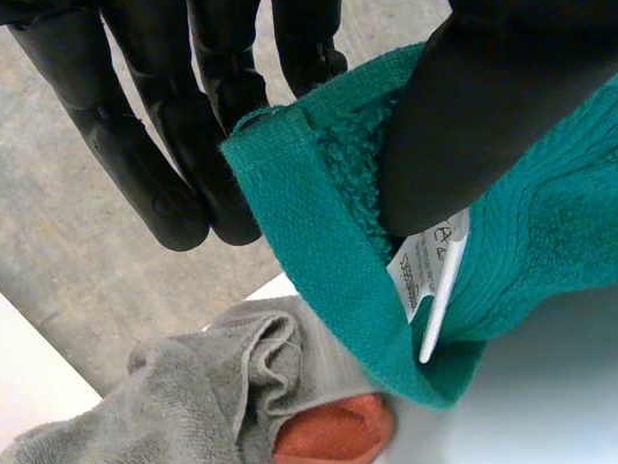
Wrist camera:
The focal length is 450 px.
The point at 437,433 or the point at 317,331: which one is farther away from the camera?
point at 317,331
depth from camera for the grey towel at 151,432
Measure in centimetres. Leave out the unit.
26.6
need distance the point at 317,331 to the grey towel at 151,432
Measure in centimetres. Leave out the unit.
14.2
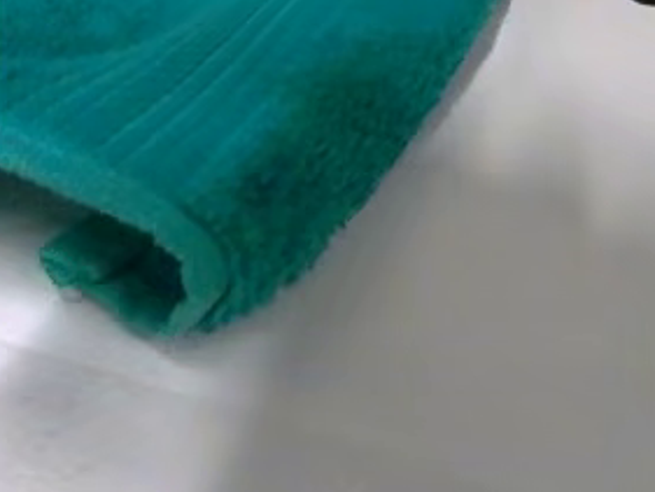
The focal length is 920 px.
The point at 586,239 or the point at 162,355: which one is farther away from the camera?
point at 586,239
depth from camera for the point at 600,12
Measure in centimetres. Leave out the unit.
33.0
need distance the point at 600,12 to the point at 162,355
Measure in centimetres. Leave out the unit.
21.3
